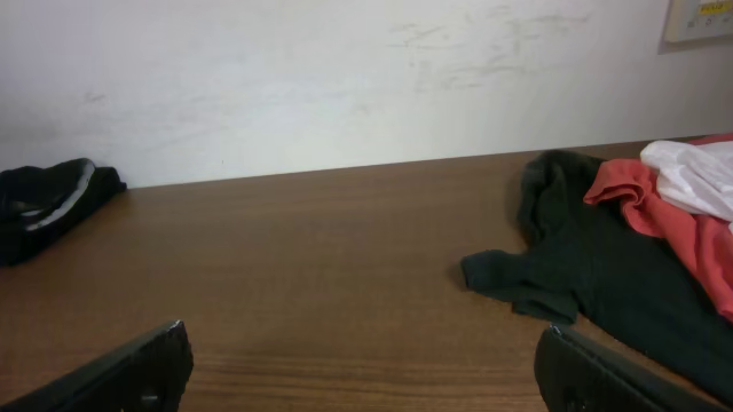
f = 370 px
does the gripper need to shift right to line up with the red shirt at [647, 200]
Yes
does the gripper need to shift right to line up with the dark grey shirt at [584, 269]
Yes
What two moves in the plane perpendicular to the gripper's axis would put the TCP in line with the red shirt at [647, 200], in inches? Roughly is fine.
Right: 11 in, down: 3 in
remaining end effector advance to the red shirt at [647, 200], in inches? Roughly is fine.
Around 11 in
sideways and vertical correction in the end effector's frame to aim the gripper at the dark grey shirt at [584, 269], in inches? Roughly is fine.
Right: 8 in, down: 5 in
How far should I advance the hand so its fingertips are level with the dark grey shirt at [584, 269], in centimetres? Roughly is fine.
Around 21 cm
